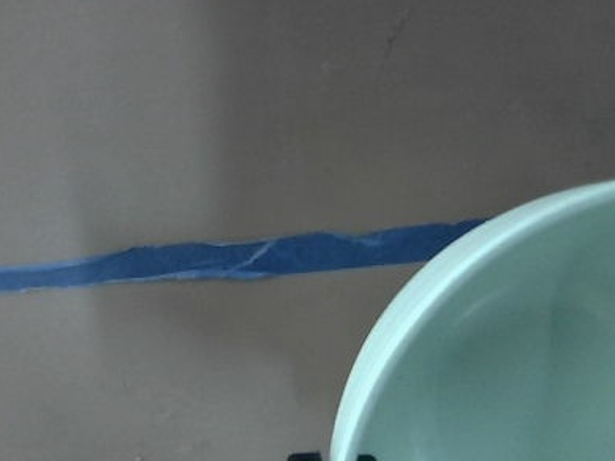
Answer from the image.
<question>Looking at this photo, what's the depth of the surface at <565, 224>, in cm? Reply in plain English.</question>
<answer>In this image, the depth of the surface at <565, 224> is roughly 16.0 centimetres.</answer>
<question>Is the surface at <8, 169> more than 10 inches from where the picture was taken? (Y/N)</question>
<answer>N.</answer>
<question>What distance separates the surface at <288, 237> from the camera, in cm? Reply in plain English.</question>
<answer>The surface at <288, 237> sits 18.9 centimetres from the camera.</answer>
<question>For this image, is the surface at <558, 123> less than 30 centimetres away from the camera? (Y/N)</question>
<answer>Y.</answer>
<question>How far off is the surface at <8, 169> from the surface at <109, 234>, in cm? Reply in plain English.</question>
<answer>The distance of the surface at <109, 234> from the surface at <8, 169> is about 3.0 centimetres.</answer>
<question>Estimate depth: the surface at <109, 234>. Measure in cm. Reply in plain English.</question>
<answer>The camera is separated from the surface at <109, 234> by 18.6 centimetres.</answer>
